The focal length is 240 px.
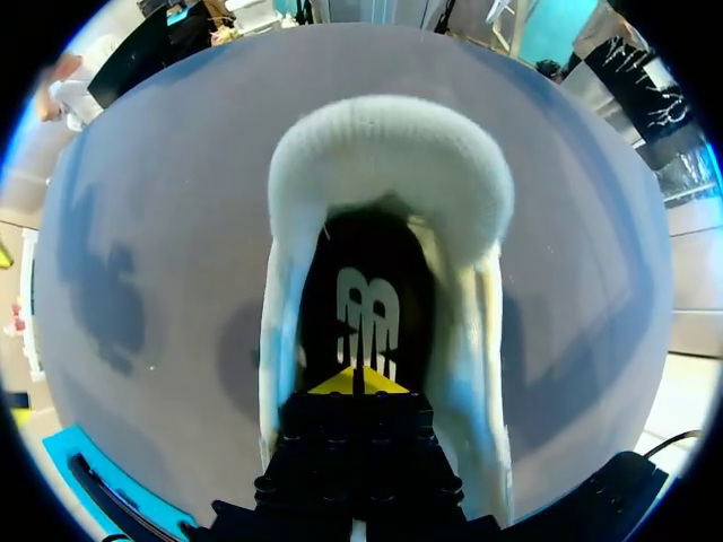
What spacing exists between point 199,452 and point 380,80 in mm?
373

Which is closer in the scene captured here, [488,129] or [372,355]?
[372,355]

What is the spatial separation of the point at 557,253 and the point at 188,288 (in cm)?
30.0

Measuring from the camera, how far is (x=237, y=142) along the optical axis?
0.497 feet

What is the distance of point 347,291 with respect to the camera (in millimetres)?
109

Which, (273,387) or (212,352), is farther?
(212,352)

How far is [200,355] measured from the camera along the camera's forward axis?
0.467ft

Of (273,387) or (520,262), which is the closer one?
(273,387)

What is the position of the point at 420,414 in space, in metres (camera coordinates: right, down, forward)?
(0.020, 0.046, 0.068)

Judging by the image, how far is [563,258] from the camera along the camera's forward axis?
0.502 feet

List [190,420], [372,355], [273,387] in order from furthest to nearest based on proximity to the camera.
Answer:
1. [190,420]
2. [372,355]
3. [273,387]

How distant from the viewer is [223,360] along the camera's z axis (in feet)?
0.468

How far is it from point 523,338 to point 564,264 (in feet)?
0.259

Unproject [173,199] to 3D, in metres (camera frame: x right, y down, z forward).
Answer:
(-0.157, -0.065, 0.148)

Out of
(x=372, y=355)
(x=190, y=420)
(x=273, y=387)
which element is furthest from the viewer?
(x=190, y=420)

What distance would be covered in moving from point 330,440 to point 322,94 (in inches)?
8.85

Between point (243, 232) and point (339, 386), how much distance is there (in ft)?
0.394

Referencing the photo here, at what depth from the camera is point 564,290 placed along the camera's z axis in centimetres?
15.1

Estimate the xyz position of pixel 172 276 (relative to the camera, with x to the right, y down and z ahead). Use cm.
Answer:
(-14.7, 0.0, 14.5)

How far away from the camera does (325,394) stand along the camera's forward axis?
0.248 ft

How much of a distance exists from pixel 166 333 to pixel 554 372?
13.05 inches

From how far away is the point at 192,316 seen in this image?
0.471 ft

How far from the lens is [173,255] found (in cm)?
14.6
